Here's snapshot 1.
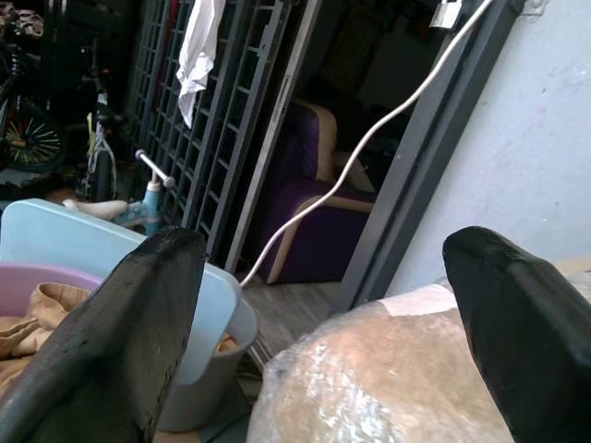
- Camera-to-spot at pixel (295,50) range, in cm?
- Looks like 135.3cm.
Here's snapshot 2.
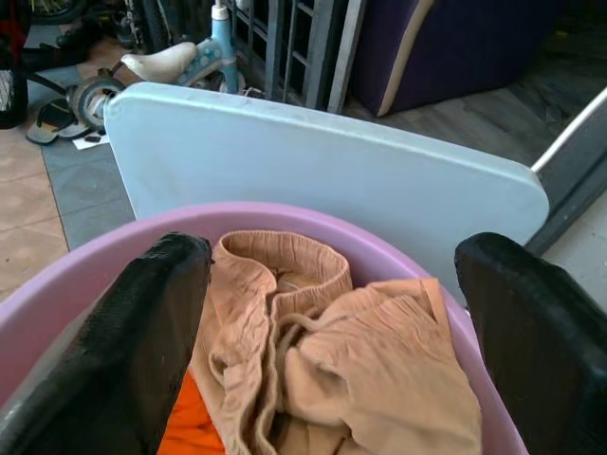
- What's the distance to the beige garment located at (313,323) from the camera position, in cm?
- Depth: 23.5cm.
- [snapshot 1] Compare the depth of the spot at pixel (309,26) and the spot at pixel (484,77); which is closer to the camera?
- I'd say the spot at pixel (484,77).
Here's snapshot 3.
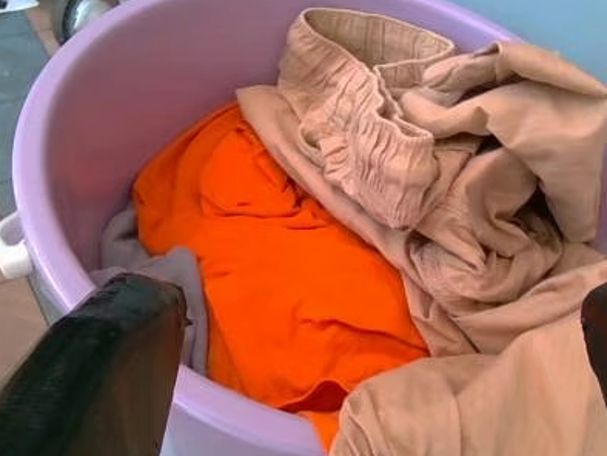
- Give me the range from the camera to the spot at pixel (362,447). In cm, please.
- Roughly 20.2cm.
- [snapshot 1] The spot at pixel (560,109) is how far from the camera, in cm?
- The depth is 58.4cm.
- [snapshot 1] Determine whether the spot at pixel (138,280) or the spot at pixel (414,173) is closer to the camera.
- The spot at pixel (138,280) is in front.
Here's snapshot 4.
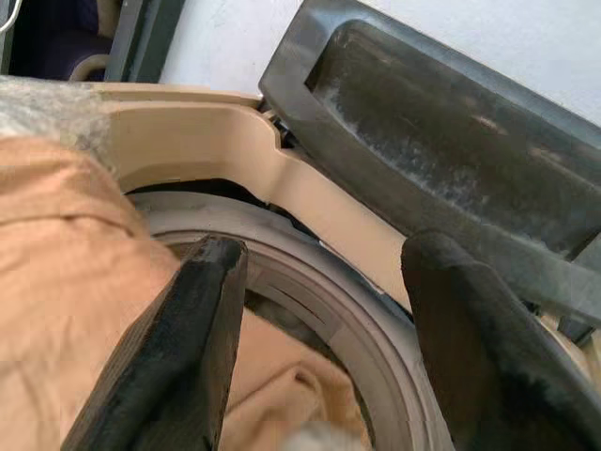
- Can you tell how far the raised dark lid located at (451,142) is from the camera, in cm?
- Close to 38.5cm.
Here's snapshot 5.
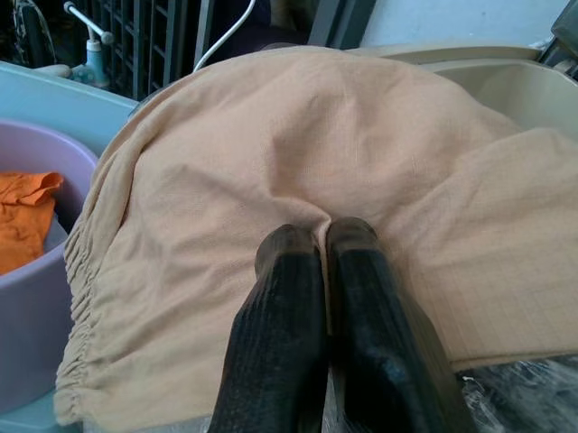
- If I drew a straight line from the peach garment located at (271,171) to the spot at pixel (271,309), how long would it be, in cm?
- 5.4cm or so.
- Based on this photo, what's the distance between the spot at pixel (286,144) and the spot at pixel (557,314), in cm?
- Looks like 8.1cm.
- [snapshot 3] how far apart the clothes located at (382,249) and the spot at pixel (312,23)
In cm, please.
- Just about 16.8cm.
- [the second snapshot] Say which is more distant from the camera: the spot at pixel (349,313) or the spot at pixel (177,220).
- The spot at pixel (177,220) is further away.
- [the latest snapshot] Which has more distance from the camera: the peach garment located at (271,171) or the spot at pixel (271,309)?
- The peach garment located at (271,171) is more distant.
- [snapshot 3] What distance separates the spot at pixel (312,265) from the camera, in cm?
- It's 33.8cm away.
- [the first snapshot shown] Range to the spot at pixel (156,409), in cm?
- Roughly 7.2cm from the viewpoint.
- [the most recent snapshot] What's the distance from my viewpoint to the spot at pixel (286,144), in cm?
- 11.2cm from the camera.
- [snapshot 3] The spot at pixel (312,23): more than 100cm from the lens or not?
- no
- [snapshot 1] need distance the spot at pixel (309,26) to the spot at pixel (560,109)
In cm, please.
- My estimate is 97.2cm.
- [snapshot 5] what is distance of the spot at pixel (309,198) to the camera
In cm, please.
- Looks like 10.8cm.
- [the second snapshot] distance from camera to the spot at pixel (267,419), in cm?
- That's 19.3cm.
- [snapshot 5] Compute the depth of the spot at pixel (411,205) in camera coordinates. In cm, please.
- The spot at pixel (411,205) sits about 10.3cm away.
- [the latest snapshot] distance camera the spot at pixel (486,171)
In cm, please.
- That's 10.0cm.
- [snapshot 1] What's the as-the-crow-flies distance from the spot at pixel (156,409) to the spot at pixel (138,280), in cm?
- That's roughly 2.7cm.
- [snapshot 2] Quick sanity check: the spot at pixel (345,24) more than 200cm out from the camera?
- no
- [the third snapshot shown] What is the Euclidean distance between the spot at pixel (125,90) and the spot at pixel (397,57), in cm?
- About 18.3cm, straight-line.
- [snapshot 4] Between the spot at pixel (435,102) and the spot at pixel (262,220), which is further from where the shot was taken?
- My answer is the spot at pixel (262,220).
